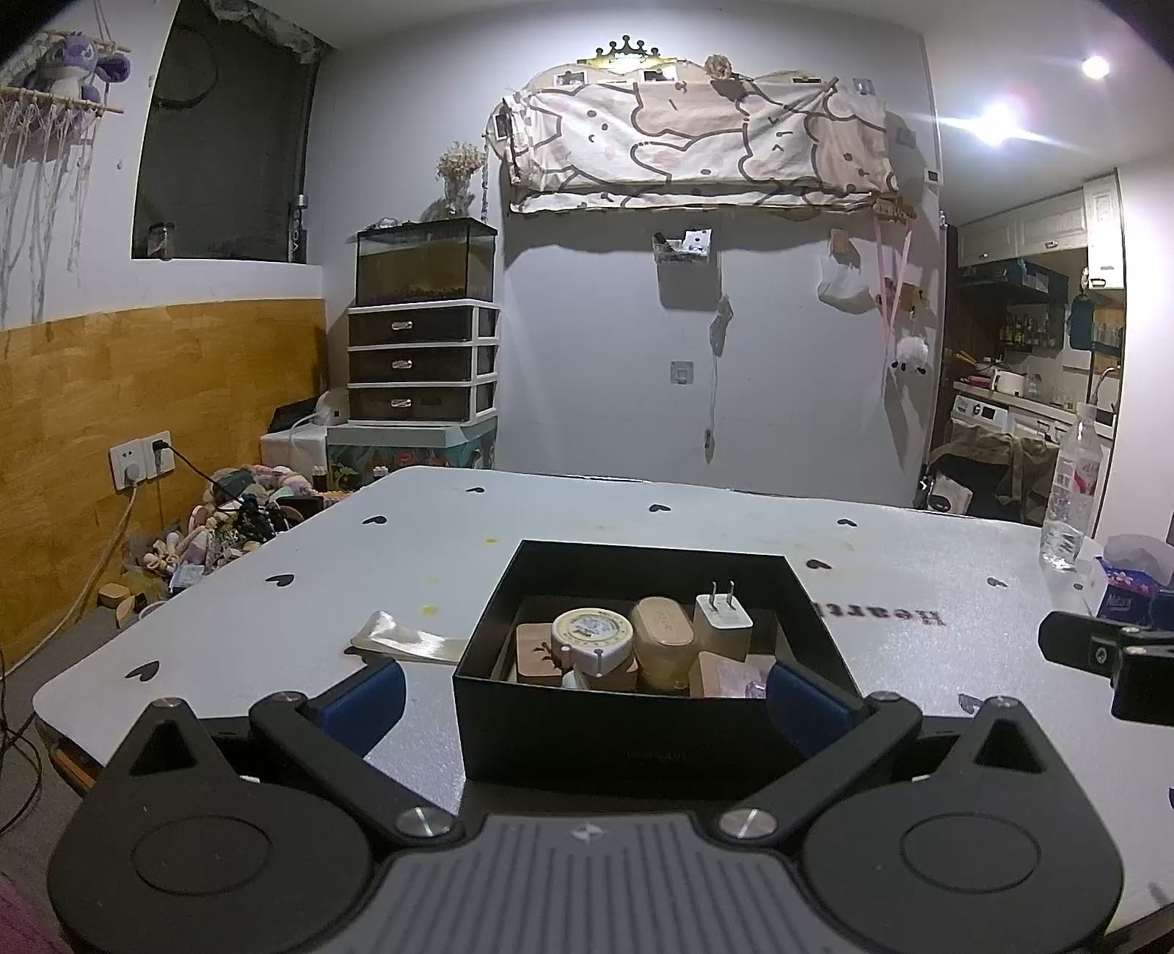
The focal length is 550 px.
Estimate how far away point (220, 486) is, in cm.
89.6
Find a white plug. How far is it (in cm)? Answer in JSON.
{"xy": [724, 615], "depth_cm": 32.5}
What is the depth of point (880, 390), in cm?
114.8
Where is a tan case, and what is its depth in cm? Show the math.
Location: (663, 630)
Edge pixels: (635, 649), (695, 641)
Apparent size = √((695 − 635)² + (649 − 641)²) = 61 px
True size ≈ 3.6 cm
Distance = focal length × true size / apparent size = 550 × 3.6 / 61 = 32.5 cm
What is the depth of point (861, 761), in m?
0.069
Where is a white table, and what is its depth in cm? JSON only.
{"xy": [587, 527], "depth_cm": 60.5}
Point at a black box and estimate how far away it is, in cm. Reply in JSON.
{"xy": [651, 722], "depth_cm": 23.0}
